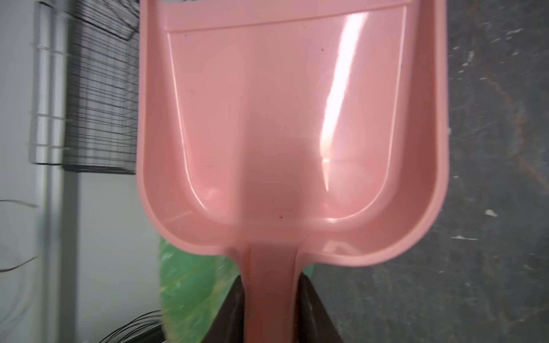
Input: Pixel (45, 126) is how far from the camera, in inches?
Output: approx. 13.4 in
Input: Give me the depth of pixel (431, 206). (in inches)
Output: approx. 2.9 in
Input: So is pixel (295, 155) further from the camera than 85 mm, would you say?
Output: yes
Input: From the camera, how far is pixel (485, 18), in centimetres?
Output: approx. 26.4 cm
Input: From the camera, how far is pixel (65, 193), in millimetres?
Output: approx. 395 mm
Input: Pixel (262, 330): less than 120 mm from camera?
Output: yes
